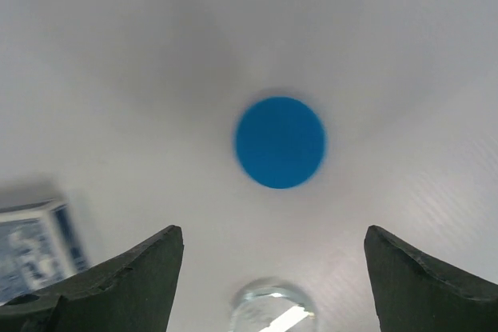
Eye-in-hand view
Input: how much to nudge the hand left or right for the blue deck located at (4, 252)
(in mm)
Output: left by 168
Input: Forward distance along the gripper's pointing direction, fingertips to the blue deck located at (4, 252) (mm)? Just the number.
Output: 24
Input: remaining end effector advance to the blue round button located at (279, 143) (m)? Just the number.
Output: 0.059
